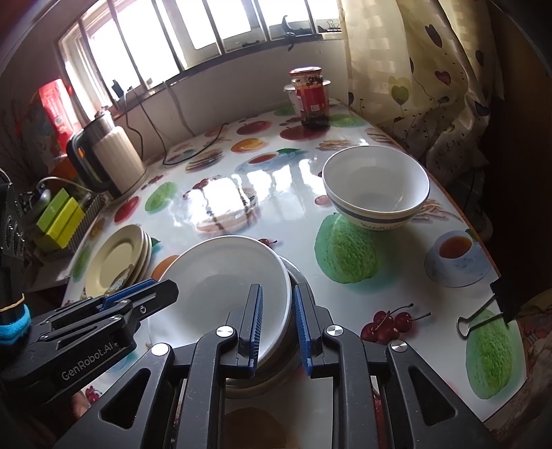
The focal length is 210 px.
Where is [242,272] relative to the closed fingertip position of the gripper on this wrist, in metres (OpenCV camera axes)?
(-0.026, -0.009, 0.024)

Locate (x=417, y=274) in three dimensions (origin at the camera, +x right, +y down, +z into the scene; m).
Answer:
(0.138, 0.038, 0.170)

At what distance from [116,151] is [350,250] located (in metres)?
0.555

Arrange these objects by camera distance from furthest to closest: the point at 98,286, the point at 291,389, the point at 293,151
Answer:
the point at 293,151
the point at 98,286
the point at 291,389

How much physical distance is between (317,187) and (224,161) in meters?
0.225

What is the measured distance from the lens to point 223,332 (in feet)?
0.236

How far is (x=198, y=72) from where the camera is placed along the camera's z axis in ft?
1.544

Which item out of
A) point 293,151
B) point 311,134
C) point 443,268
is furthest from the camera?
point 311,134

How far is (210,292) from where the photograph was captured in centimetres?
15.7

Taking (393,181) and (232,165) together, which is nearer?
(393,181)

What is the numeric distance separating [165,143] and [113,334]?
2.385ft

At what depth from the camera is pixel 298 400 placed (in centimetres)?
13.1

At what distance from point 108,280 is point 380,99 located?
0.688m

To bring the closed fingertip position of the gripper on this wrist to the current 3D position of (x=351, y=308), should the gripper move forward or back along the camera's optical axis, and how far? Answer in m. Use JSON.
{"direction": "forward", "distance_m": 0.043}

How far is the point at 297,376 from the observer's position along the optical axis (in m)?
0.145

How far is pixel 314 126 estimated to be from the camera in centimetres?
40.5

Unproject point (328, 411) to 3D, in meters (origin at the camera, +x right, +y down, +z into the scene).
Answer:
(0.041, 0.139, 0.119)

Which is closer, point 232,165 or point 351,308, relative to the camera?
point 351,308

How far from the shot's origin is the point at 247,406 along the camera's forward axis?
13.5 cm

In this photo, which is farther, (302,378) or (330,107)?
(330,107)

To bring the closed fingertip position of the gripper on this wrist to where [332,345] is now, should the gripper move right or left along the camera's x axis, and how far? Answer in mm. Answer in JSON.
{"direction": "right", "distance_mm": 20}

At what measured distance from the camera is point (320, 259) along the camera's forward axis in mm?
213

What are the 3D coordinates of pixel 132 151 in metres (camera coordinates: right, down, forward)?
(-0.388, -0.225, 0.447)

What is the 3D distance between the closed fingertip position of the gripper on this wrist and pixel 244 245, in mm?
44

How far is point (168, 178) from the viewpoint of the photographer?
1.454 ft

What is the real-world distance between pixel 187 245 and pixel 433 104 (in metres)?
0.624

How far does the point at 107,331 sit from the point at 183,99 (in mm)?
692
